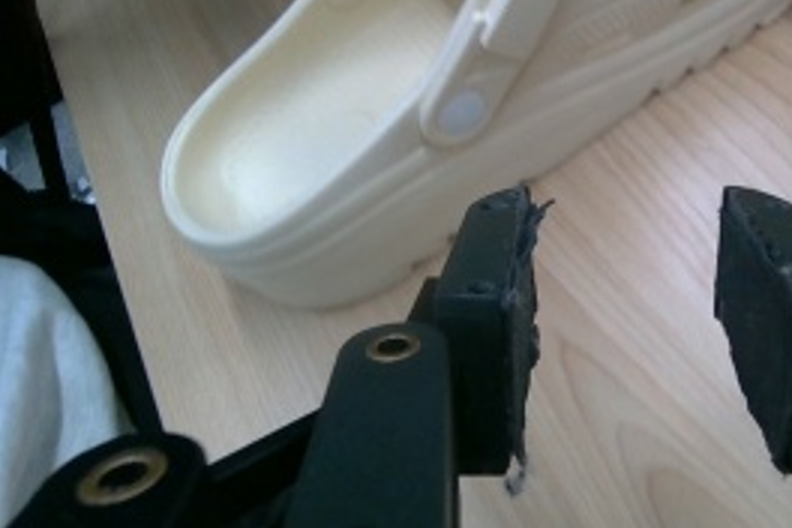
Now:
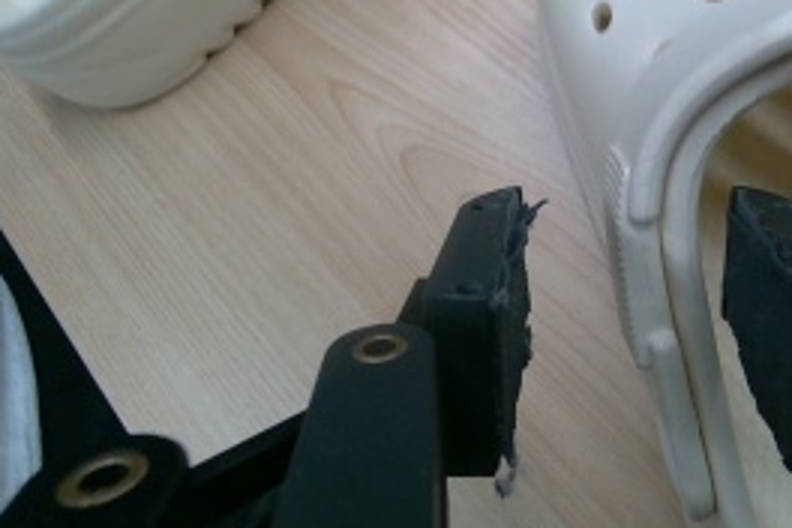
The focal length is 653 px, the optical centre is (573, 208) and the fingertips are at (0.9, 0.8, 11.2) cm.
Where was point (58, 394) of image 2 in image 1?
out of view
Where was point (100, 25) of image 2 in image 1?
[325, 243]
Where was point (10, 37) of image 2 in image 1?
[239, 252]
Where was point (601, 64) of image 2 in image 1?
out of view
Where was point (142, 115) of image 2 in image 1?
[330, 317]
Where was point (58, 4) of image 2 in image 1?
[287, 228]
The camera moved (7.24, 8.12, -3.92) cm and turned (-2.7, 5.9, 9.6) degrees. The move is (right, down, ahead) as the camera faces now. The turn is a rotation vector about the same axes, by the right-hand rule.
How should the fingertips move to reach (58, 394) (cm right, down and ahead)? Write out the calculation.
In image 1: out of view, so can't triangulate
Depth by eye: about 22.3 cm
Right of the camera: about -17.8 cm
Down from the camera: about 6.4 cm
Offset = (right, down, depth) - fingertips = (-17.8, 6.4, 22.3) - (0.9, 0.8, 11.2) = (-18.7, 5.6, 11.1) cm
Between the fingers? no
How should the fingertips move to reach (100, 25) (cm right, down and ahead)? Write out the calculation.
In image 1: (325, 243)
Lens distortion: small
Corrected for the turn = (325, 243) rotated by (2.7, -5.9, -9.6) degrees = (253, 262)
Parallax in y = 262 - 25 = 237 px
Pixels from centre = 262 - 208 = 54 px
Depth = (focal length * move down - pixels from centre * move ahead) / parallax = (653 * 8.12 - 54 * (-3.92)) / 237 = (5302.36 - (-211.68)) / 237 = 5514.04 / 237 = 23.3 cm
Right of the camera: about -17.1 cm
Down from the camera: about -6.6 cm
Offset = (right, down, depth) - fingertips = (-17.1, -6.6, 23.3) - (0.9, 0.8, 11.2) = (-18.0, -7.4, 12.1) cm
Between the fingers? no
